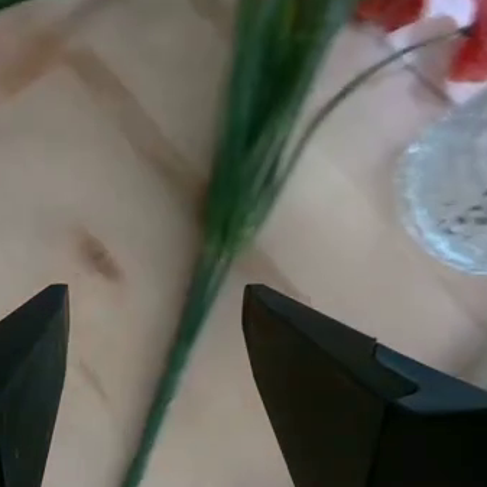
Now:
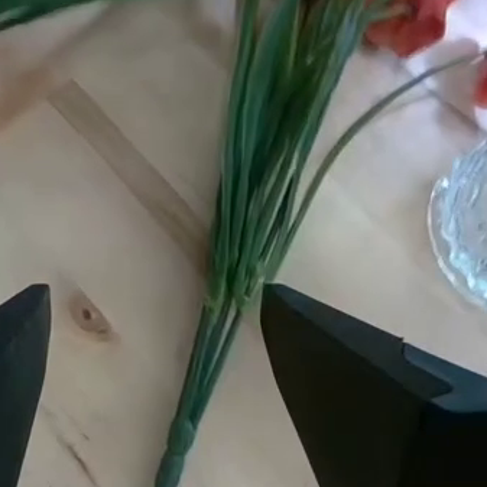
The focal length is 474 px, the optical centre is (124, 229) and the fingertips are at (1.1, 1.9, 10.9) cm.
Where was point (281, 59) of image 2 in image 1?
[275, 33]
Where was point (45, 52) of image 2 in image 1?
[63, 17]
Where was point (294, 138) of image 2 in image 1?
[284, 105]
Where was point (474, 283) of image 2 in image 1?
[428, 236]
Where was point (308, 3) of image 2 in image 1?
out of view
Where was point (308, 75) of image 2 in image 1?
[298, 49]
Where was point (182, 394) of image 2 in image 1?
[178, 329]
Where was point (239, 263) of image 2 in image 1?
[231, 215]
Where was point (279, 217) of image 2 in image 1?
[269, 175]
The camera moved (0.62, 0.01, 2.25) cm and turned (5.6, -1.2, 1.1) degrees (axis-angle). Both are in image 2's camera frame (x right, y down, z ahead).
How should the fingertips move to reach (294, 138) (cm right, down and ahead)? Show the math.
Same point in image 1: (284, 105)
Lens distortion: small
With the camera's turn undone = (284, 105) rotated by (-5.6, 1.2, -1.1) degrees = (290, 150)
Parallax in y = 150 - 138 = 12 px
Pixels from centre = 150 - 229 = -79 px
Depth = (focal length * move down - pixels from centre * move ahead) / parallax = (474 * 0.01 - (-79) * 2.25) / 12 = (4.74 - (-177.75)) / 12 = 182.49 / 12 = 15.2 cm
Right of the camera = (x - centre x) * depth / focal length = (294 - 124) * 15.2 / 474 = 5.5 cm
Down from the camera = (y - centre y) * depth / focal length = (138 - 229) * 15.2 / 474 = -2.9 cm
From the fingertips = (right, down, depth) - fingertips = (5.5, -2.9, 15.2) - (1.1, 1.9, 10.9) = (4.4, -4.8, 4.3) cm
Between the fingers? no
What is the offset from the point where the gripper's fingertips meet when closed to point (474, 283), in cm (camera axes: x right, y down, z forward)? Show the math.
Same point in image 1: (428, 236)
Lens distortion: small
With the camera's turn undone = (428, 236) rotated by (-5.6, 1.2, -1.1) degrees = (445, 277)
Parallax in x = 445 - 474 = -29 px
Pixels from centre = 445 - 124 = 321 px
Depth = (focal length * move right - pixels from centre * move ahead) / parallax = (474 * 0.62 - 321 * 2.25) / (-29) = (293.88 - 722.25) / (-29) = -428.37 / (-29) = 14.8 cm
Right of the camera ≈ 11.1 cm
Down from the camera ≈ 1.7 cm
From the fingertips = (right, down, depth) - fingertips = (11.1, 1.7, 14.8) - (1.1, 1.9, 10.9) = (10.0, -0.2, 3.9) cm
Between the fingers? no
